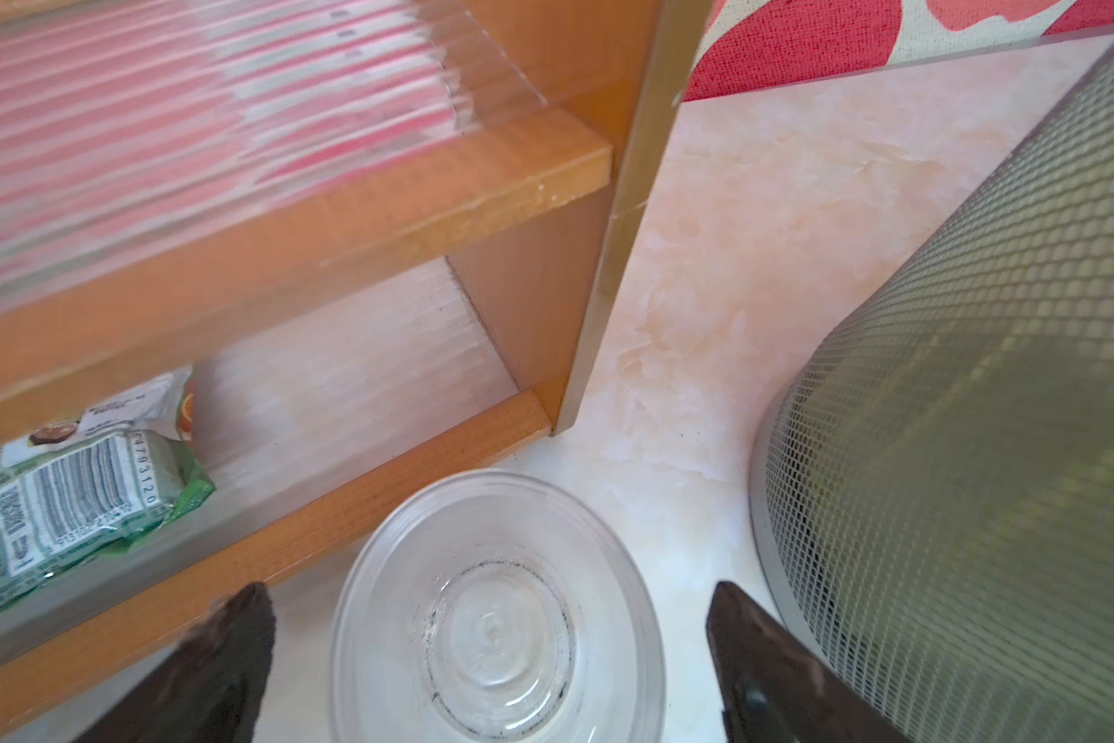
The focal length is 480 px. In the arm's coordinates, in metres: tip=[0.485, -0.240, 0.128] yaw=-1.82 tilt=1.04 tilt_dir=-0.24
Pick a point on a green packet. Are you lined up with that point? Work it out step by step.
Green packet: pixel (73, 493)
Where the gripper would land if lowered straight down: (497, 632)
Gap right in the image: about -0.156 m
Gap up in the image: about 0.040 m
Image right, in the arm's axes = (cos(yaw), sin(yaw)) = (cos(-1.82), sin(-1.82)) = (-0.247, -0.969)
Image up, in the arm's axes = (-sin(yaw), cos(yaw)) = (0.969, -0.247)
Move = gap right * image right + gap up * image up = -0.156 * (-0.247, -0.969) + 0.040 * (0.969, -0.247) = (0.077, 0.141) m
Target = tip + move = (0.485, -0.240) + (0.077, 0.141) = (0.562, -0.099) m
Distance to move = sqrt(0.077^2 + 0.141^2) = 0.161 m
Lined up (within 0.02 m)? 0.161 >= 0.02, so no
